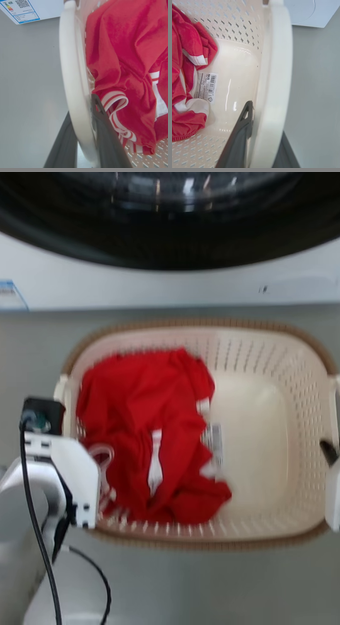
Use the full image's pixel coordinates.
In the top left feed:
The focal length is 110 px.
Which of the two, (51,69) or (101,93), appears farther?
(51,69)

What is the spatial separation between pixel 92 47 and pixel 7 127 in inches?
9.57

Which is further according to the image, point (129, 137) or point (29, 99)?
point (29, 99)

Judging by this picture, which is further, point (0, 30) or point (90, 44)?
point (0, 30)

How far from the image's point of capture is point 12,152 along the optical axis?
240 mm

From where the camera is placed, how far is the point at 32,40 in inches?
8.99

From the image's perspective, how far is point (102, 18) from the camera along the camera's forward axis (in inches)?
4.41

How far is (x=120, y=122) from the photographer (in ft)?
0.456

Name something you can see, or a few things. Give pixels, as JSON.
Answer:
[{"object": "blue-bordered label", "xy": [18, 9]}]

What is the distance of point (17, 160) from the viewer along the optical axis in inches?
9.41

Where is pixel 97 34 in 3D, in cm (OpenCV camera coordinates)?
(1.3, -5.1, 11.5)

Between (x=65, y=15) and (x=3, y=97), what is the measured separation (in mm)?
239

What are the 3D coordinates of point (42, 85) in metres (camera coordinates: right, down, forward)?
(-0.082, 0.003, 0.231)

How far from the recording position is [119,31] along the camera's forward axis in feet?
0.394

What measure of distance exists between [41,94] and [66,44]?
18.9cm

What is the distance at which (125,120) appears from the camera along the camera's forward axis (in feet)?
0.464

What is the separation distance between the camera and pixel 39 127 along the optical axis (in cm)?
23.5

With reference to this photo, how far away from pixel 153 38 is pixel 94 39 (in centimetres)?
6.7
